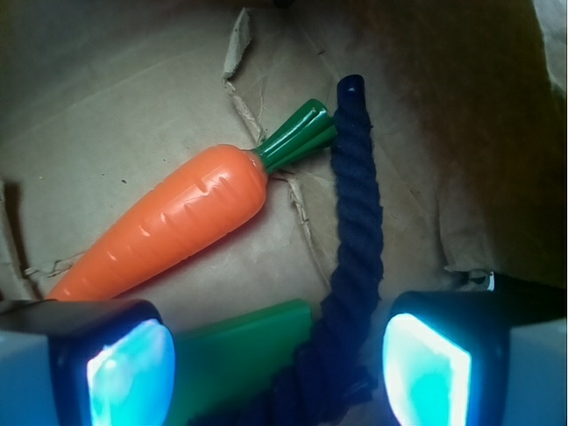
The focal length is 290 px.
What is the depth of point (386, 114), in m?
0.133
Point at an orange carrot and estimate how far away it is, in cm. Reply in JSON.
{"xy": [216, 191], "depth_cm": 10.0}
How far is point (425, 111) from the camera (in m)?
0.126
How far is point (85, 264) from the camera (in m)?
0.098
